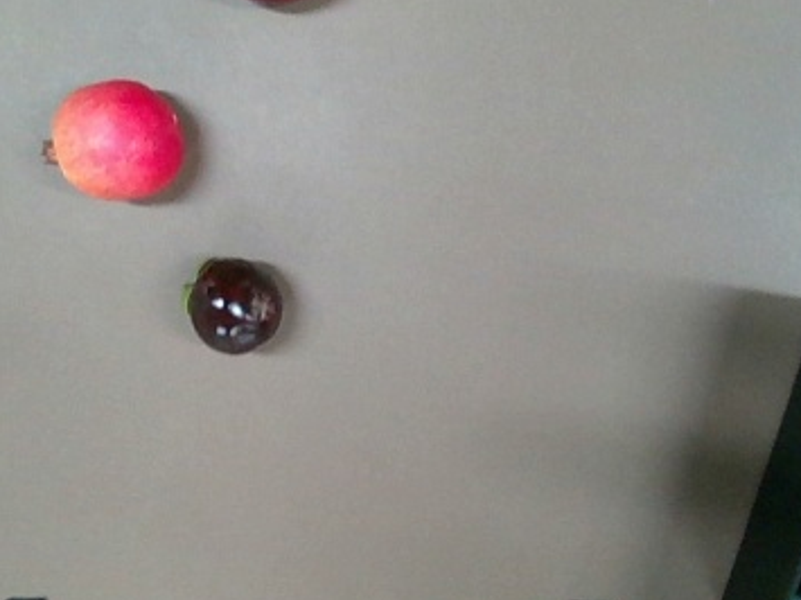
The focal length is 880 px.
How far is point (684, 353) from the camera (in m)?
0.566
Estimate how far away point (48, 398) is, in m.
0.617
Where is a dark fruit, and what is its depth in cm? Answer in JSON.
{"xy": [233, 296], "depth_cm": 53.7}
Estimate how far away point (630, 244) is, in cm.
55.9
